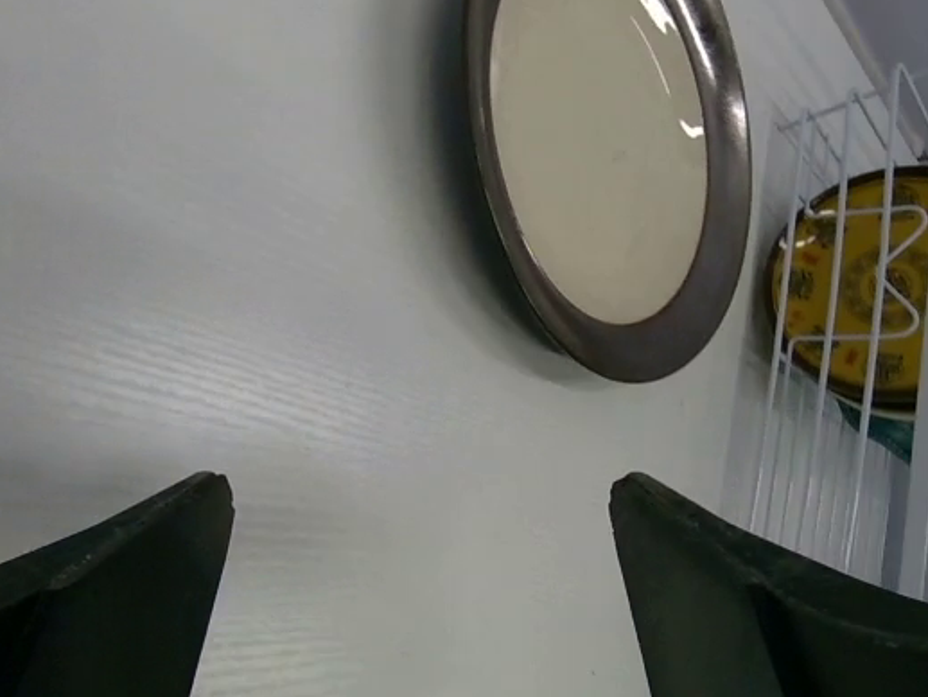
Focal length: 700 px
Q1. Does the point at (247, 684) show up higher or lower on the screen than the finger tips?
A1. lower

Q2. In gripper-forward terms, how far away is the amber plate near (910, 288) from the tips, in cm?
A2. 24.7

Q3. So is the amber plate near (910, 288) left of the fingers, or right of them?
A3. right

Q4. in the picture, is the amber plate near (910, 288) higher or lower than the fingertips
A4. higher

